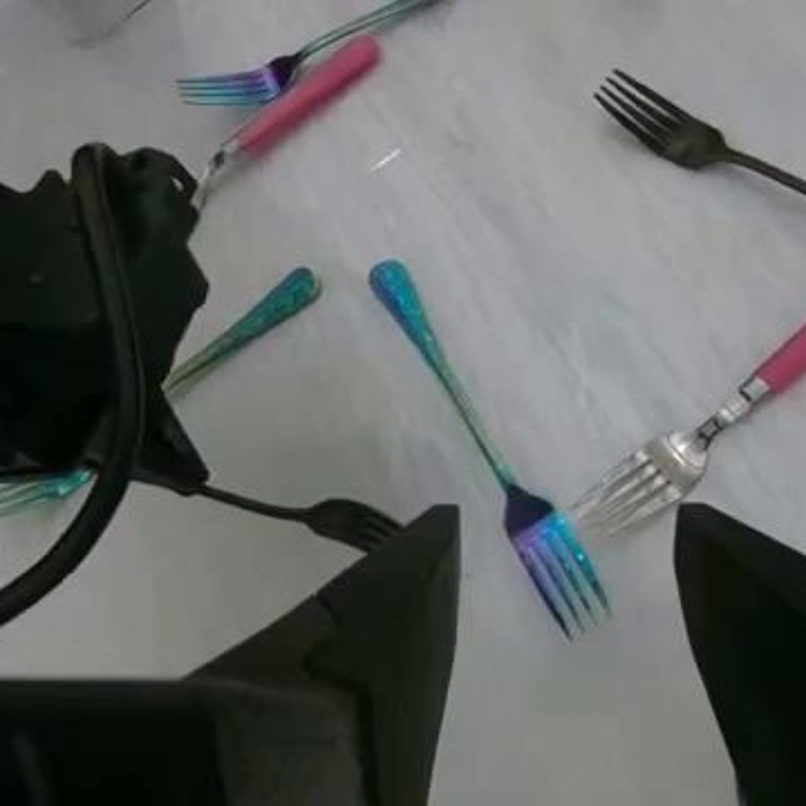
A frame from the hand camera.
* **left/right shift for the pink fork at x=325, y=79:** 0.107m to the left
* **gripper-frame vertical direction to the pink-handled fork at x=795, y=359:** down
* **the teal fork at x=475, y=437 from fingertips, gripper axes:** 0.020m to the left, 0.073m down, 0.209m forward
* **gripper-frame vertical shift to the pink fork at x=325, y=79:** 0.086m up
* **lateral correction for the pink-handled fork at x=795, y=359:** right
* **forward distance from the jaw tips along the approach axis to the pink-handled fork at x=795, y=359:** 0.196m
